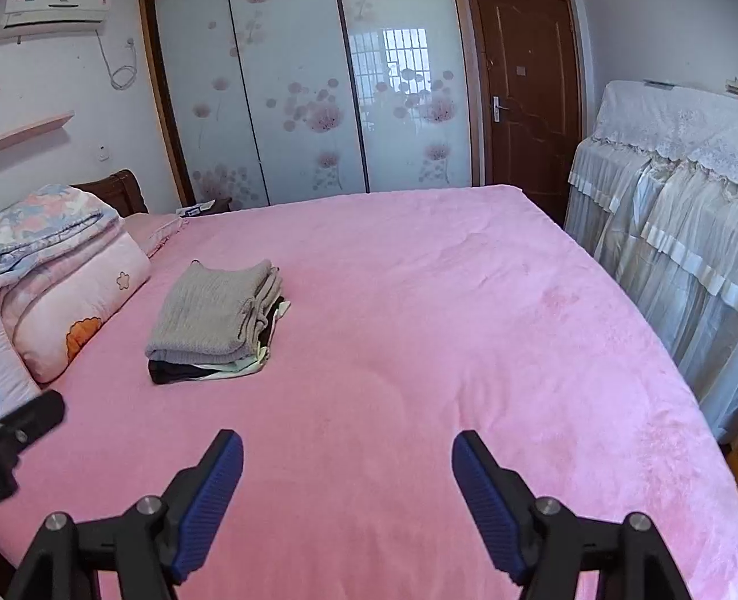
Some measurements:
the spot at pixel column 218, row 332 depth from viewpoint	630 mm
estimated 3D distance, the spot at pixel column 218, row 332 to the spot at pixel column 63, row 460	426 mm
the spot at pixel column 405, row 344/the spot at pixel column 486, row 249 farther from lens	The spot at pixel column 486, row 249
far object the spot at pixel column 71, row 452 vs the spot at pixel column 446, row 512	The spot at pixel column 71, row 452
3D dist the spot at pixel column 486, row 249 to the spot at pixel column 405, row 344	469 mm
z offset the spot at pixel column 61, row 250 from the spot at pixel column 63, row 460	284 mm
